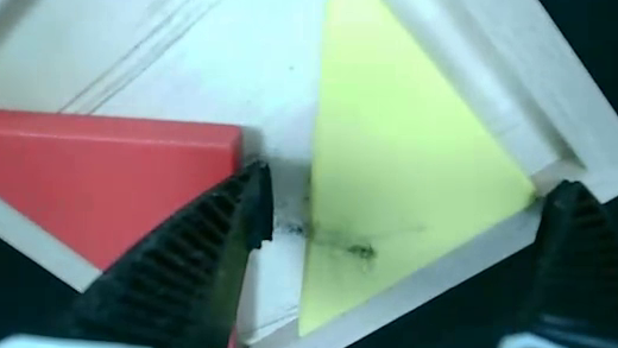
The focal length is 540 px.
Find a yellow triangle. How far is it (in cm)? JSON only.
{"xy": [392, 130], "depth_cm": 12.7}
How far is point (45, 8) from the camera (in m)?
0.116
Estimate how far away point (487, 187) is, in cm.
13.4
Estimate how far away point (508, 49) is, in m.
0.117
